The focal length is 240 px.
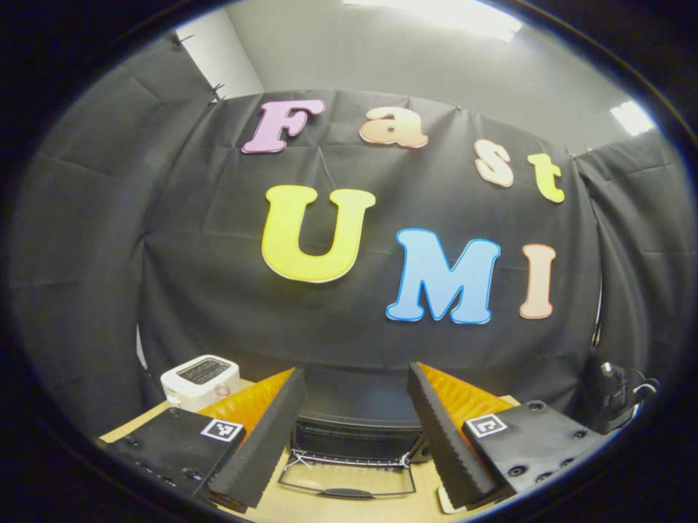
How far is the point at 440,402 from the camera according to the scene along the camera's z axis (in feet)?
0.29

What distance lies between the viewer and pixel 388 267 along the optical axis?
0.67 meters

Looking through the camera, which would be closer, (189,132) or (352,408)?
(352,408)

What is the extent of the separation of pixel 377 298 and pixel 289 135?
2.332 ft

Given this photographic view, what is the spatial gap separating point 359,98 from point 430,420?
1040 mm

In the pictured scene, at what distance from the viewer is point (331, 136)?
699 millimetres

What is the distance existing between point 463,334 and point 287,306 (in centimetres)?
56.0

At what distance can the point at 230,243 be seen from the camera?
668mm

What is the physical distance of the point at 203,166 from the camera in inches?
26.97

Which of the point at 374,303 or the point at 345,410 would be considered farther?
the point at 374,303

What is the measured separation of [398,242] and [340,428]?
564mm

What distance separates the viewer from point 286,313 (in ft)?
2.17

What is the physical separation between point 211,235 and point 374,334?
63.2 cm

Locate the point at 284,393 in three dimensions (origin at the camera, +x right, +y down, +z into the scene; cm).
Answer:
(-3.6, 8.2, 10.5)

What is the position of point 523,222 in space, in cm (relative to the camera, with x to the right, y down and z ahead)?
(62.7, -16.5, 65.6)

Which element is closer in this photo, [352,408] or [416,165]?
[352,408]

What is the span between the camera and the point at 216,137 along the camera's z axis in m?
0.70

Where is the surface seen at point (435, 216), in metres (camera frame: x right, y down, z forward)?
(0.267, -0.160, 0.669)

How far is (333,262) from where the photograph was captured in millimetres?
659

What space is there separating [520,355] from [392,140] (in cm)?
101.2

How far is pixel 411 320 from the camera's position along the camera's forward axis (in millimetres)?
657
